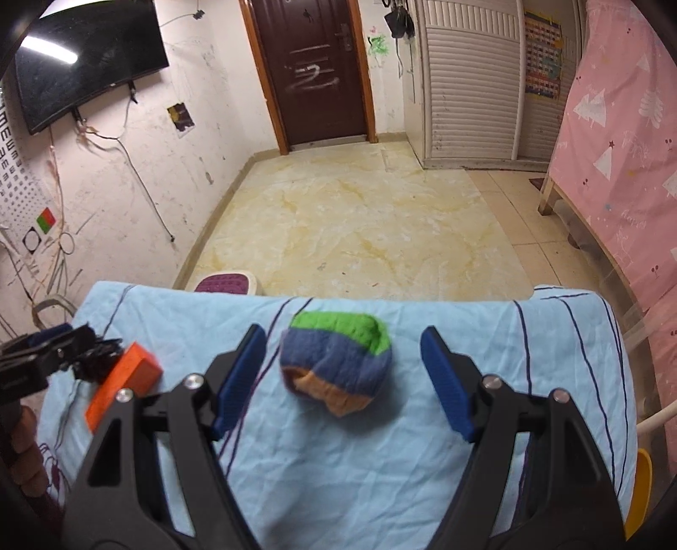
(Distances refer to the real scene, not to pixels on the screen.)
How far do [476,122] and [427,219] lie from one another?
2.766ft

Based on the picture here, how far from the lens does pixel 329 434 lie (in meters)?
0.12

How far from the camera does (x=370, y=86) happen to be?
177.0 cm

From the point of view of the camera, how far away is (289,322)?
0.551 ft

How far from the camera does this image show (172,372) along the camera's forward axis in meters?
0.15

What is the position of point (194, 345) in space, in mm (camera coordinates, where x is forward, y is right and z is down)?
(165, -110, 59)

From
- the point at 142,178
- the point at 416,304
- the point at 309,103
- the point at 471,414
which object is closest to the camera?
the point at 471,414

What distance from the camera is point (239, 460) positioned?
0.360 ft

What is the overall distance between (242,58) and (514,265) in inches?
96.57

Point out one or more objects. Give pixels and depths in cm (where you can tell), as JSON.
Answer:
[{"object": "pink curtain", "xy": [626, 127]}, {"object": "purple stool", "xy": [226, 285], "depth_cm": 110.5}]

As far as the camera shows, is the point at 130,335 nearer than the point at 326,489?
No

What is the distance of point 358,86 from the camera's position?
71.70 inches

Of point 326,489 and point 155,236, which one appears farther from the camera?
point 155,236

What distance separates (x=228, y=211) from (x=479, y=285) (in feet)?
5.49

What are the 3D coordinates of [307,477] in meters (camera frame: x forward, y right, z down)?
(0.102, -0.018, 0.110)

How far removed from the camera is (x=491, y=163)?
1.59 metres

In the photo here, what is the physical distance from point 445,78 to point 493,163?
73.3cm

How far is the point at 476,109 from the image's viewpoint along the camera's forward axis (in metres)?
1.33
